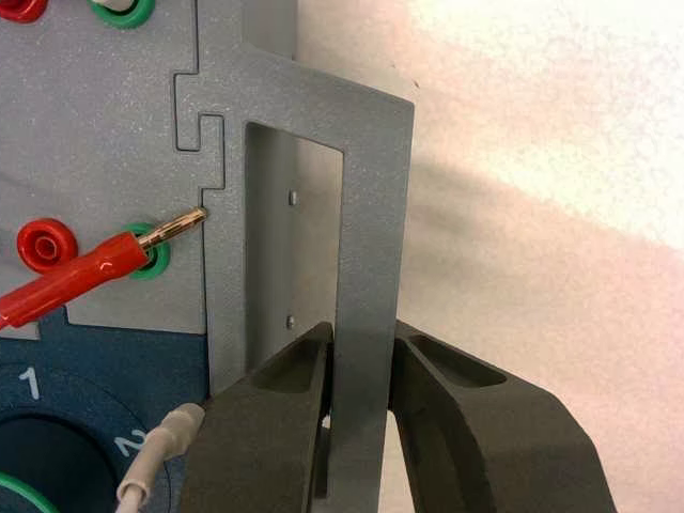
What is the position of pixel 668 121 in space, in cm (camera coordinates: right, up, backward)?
(11.9, 5.0, -16.9)

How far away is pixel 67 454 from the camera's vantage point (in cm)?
11.7

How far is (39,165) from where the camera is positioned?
0.105 metres

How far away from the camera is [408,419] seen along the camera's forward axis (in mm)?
114

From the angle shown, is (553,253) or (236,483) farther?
(553,253)

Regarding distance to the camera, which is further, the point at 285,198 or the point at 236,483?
the point at 285,198

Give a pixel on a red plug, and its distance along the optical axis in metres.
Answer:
(86, 273), 0.093 metres

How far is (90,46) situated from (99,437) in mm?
102

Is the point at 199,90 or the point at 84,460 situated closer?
the point at 199,90

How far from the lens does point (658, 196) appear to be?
0.177m

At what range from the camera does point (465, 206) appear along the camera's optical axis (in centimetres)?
18.2

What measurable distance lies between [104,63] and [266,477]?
0.300 feet

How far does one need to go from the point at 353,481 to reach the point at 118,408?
0.220 feet

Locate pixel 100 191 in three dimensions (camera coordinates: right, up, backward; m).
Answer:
(-0.057, 0.015, -0.105)

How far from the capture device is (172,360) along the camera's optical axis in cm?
11.7

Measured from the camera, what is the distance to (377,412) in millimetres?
116

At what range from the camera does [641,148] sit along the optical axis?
17.2 centimetres
